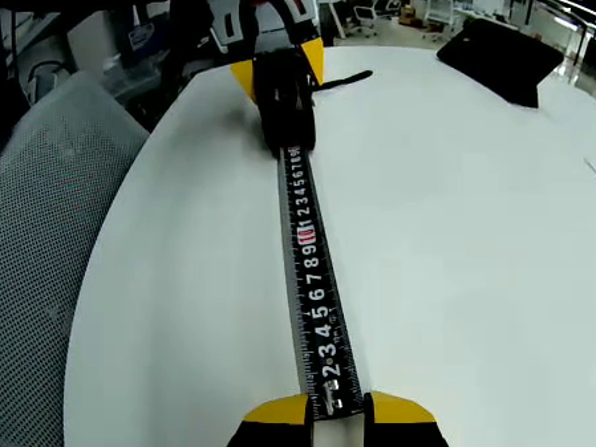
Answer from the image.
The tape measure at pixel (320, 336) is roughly 2.5 centimetres across.
